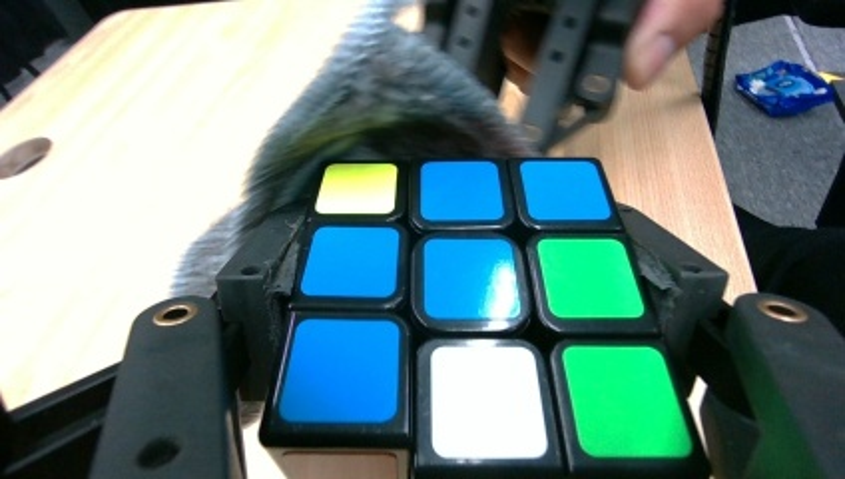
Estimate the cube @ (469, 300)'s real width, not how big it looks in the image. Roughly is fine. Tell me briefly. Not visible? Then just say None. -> The width across the cube @ (469, 300) works out to 0.02 metres.
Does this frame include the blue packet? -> yes
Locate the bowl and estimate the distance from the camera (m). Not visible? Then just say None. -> None
